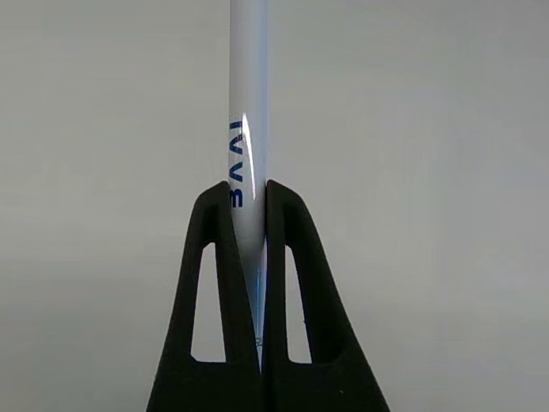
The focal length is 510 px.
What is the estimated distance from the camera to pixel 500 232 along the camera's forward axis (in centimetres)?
26.8

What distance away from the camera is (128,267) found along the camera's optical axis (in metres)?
0.250

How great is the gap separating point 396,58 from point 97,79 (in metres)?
0.159

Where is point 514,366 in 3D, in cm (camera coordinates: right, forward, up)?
(11.0, 25.6, -7.5)

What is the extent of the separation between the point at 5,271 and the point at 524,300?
25.6 cm

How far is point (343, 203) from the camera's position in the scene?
0.871 ft

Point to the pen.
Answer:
(249, 78)

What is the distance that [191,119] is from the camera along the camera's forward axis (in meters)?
0.267

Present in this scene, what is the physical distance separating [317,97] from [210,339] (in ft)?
0.445

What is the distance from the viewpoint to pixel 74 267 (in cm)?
24.8

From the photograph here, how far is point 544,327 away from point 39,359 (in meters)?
0.244

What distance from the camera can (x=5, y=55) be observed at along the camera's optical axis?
10.49 inches

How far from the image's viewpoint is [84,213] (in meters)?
0.254

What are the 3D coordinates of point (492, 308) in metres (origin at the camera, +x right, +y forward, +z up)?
(0.102, 0.261, -0.049)

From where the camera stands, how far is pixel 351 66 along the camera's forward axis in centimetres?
28.0
